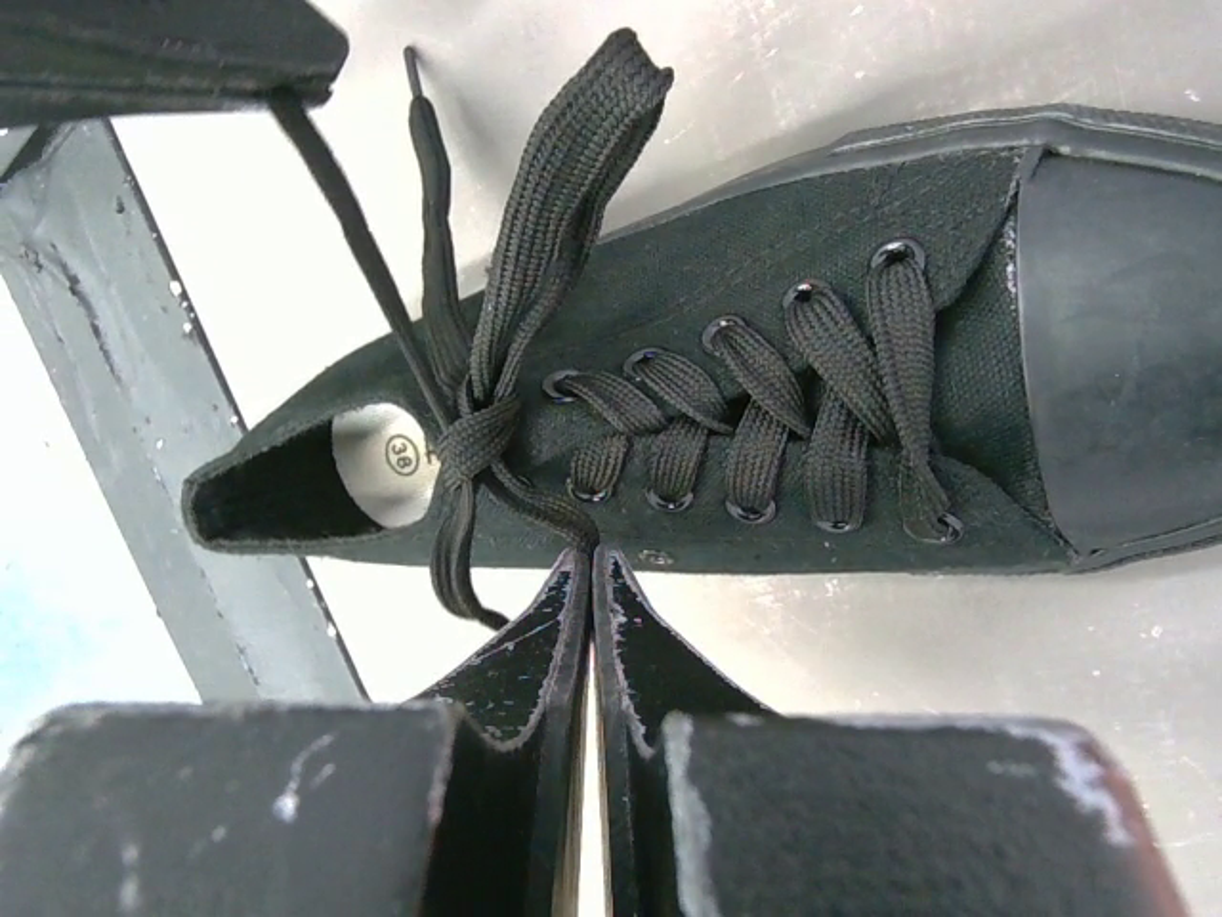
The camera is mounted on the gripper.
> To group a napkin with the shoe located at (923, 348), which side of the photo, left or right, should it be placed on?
right
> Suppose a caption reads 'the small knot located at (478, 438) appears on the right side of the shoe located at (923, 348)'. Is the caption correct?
no
